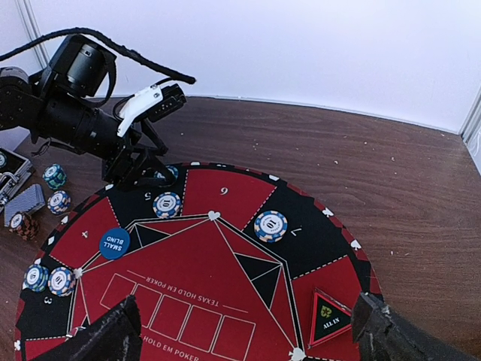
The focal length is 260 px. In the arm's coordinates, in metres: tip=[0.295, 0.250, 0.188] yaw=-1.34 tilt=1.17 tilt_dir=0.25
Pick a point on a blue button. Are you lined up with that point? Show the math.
Blue button: at (116, 241)
Spot straight below the gripper: (257, 350)
Error right in the picture ~ -0.186 m
Error up in the picture ~ 0.129 m
Picture right, in the arm's axes = (cos(yaw), sin(yaw)) = (cos(-1.34), sin(-1.34)) = (0.229, -0.973)
Picture up, in the arm's axes = (-sin(yaw), cos(yaw)) = (0.973, 0.229)
Move = error right * picture right + error up * picture up = -0.186 * (0.229, -0.973) + 0.129 * (0.973, 0.229) = (0.083, 0.211) m
Target = tip + move = (0.295, 0.250) + (0.083, 0.211) = (0.378, 0.461) m
Length of the move = sqrt(0.083**2 + 0.211**2) = 0.227 m
Lined up (within 0.02 m)? 0.227 >= 0.02, so no
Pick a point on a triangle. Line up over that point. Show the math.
Triangle: at (254, 267)
Spot straight below the gripper: (257, 350)
Error right in the picture ~ -0.002 m
Error up in the picture ~ 0.098 m
Picture right, in the arm's axes = (cos(yaw), sin(yaw)) = (cos(-1.34), sin(-1.34)) = (0.229, -0.973)
Picture up, in the arm's axes = (-sin(yaw), cos(yaw)) = (0.973, 0.229)
Move = error right * picture right + error up * picture up = -0.002 * (0.229, -0.973) + 0.098 * (0.973, 0.229) = (0.095, 0.024) m
Target = tip + move = (0.295, 0.250) + (0.095, 0.024) = (0.390, 0.274) m
Length of the move = sqrt(0.095**2 + 0.024**2) = 0.098 m
Lined up to begin with (within 0.02 m)? 0.098 >= 0.02, so no
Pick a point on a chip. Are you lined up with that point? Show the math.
Chip: at (271, 222)
Spot straight below the gripper: (257, 350)
Error right in the picture ~ 0.022 m
Error up in the picture ~ 0.153 m
Picture right, in the arm's axes = (cos(yaw), sin(yaw)) = (cos(-1.34), sin(-1.34)) = (0.229, -0.973)
Picture up, in the arm's axes = (-sin(yaw), cos(yaw)) = (0.973, 0.229)
Move = error right * picture right + error up * picture up = 0.022 * (0.229, -0.973) + 0.153 * (0.973, 0.229) = (0.154, 0.014) m
Target = tip + move = (0.295, 0.250) + (0.154, 0.014) = (0.449, 0.264) m
Length of the move = sqrt(0.154**2 + 0.014**2) = 0.155 m
Lined up (within 0.02 m)? 0.155 >= 0.02, so no
